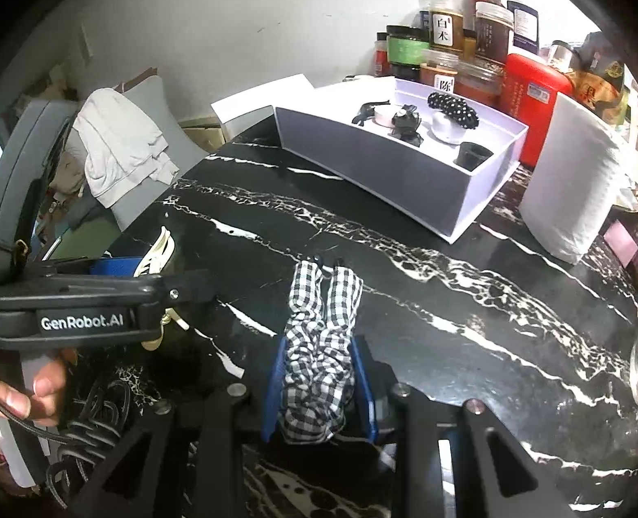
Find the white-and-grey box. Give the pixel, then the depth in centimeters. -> [360, 157], 19.6 centimetres
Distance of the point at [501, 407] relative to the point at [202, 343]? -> Close to 18.7 centimetres.
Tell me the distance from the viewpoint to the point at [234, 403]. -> Depth: 6.7 centimetres.
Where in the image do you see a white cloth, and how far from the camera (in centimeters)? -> [123, 145], 58.7 centimetres
